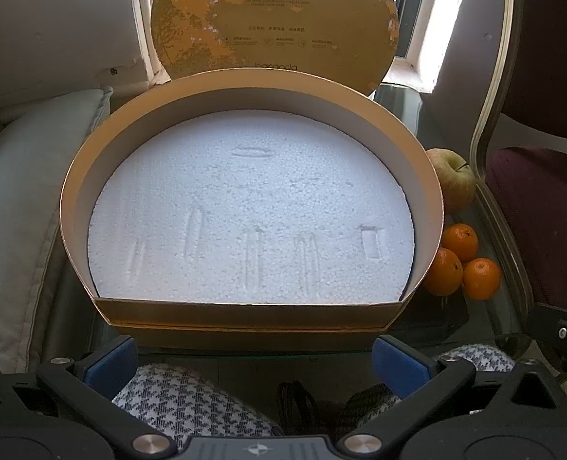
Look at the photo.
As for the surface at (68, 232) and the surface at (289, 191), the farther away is the surface at (289, 191).
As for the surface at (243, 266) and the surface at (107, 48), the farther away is the surface at (107, 48).
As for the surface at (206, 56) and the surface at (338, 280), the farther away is the surface at (206, 56).
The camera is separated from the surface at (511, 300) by 391 mm.
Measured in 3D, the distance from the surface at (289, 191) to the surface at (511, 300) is 313 mm.
